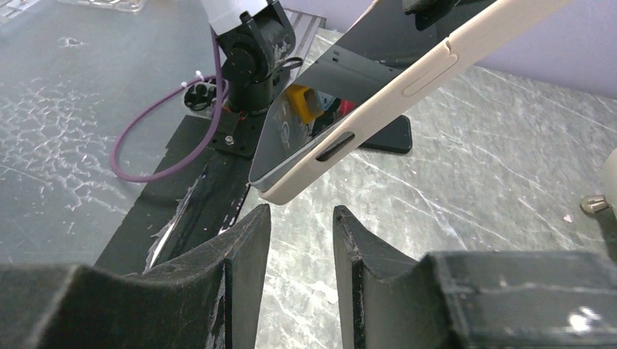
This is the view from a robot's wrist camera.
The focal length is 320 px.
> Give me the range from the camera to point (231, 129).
44.1 centimeters
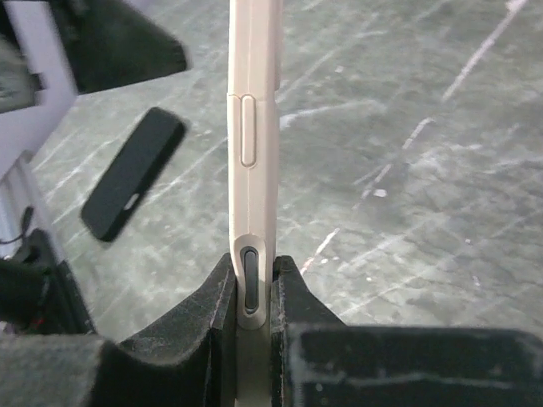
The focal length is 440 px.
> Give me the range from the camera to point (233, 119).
11.1 centimeters
